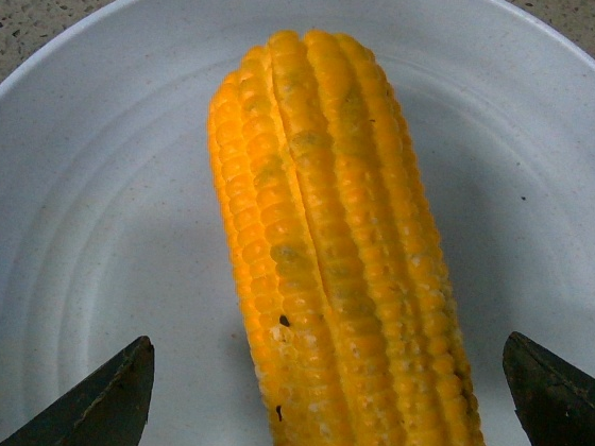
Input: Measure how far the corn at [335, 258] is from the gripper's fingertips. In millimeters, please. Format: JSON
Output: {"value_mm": 26}
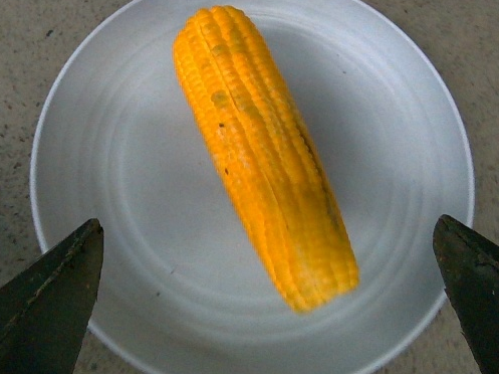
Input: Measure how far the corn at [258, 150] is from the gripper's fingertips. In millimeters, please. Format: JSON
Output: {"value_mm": 80}
